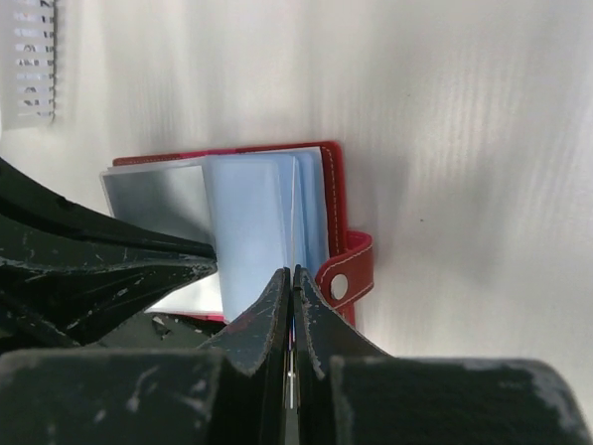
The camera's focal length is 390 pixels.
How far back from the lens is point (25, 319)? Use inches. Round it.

About 6 inches

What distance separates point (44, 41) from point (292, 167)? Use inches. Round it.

About 9 inches

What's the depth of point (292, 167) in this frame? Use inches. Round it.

About 7 inches

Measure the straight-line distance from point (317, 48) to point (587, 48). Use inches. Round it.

About 4 inches

